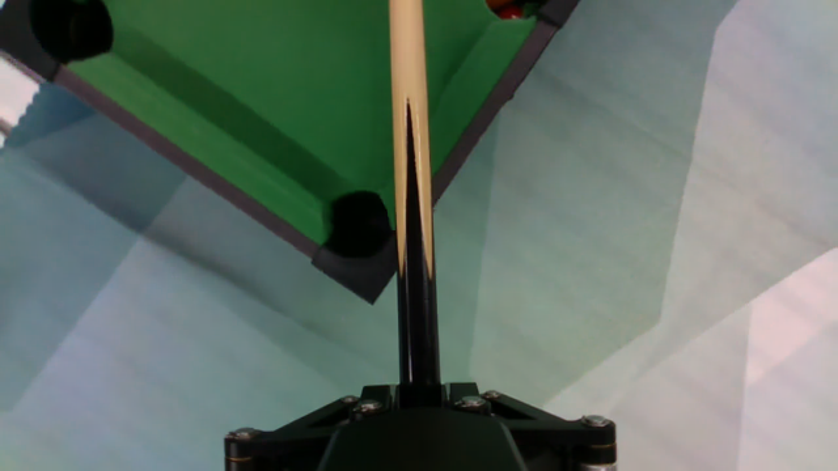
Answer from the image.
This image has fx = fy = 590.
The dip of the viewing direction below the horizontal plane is 83 deg.
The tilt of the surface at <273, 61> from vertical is 89 deg.
